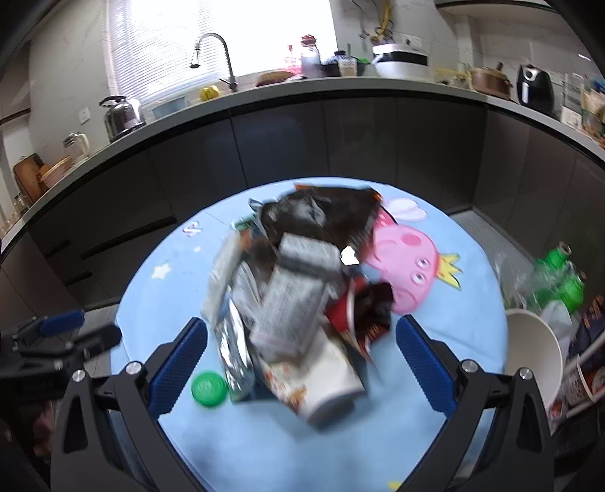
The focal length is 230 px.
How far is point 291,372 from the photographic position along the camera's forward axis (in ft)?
0.523

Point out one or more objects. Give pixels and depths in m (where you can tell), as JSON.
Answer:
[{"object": "cap", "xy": [209, 388], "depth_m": 0.177}, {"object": "white bowl", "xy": [533, 348]}, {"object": "dark wrapper", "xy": [321, 216], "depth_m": 0.173}, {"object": "cup", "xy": [325, 382], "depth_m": 0.140}]

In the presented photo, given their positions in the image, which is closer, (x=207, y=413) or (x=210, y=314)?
(x=207, y=413)

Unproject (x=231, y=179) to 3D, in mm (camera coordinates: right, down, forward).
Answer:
(-278, -280, 843)

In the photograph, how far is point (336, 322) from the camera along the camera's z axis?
0.162 metres

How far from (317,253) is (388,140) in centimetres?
93.8

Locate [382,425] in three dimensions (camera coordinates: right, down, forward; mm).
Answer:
(63, 140, 141)

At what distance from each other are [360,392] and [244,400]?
0.104 m

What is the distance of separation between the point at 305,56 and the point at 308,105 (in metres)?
0.443

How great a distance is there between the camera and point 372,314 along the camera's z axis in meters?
0.202

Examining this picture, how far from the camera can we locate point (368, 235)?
0.177 meters

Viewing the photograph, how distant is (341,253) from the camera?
0.563ft

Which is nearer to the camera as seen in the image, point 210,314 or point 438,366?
point 438,366

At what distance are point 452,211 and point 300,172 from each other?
103.1cm

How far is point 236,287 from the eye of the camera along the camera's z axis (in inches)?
7.85

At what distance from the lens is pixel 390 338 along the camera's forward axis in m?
0.204

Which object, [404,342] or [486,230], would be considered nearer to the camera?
[404,342]

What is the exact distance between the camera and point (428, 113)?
2.704 ft
